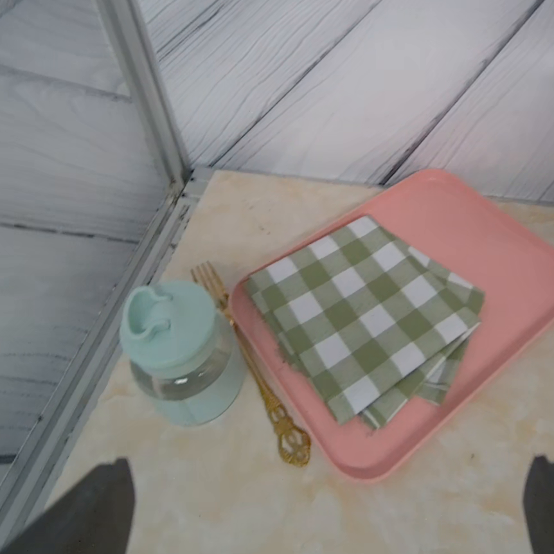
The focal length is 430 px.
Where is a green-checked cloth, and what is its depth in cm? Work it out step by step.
Pixel: (368, 312)
Endpoints: (330, 234), (425, 397)
Apparent size = √((425 - 330)² + (397 - 234)²) = 189 px
Physical size ≈ 17.5 cm
Distance from the camera = focal length × physical size / apparent size = 430 × 17.5 / 189 = 39.8 cm
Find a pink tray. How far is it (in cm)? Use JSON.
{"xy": [432, 210], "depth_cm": 49.4}
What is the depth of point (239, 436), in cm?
34.7
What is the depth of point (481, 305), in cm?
41.1
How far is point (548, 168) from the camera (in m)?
0.490
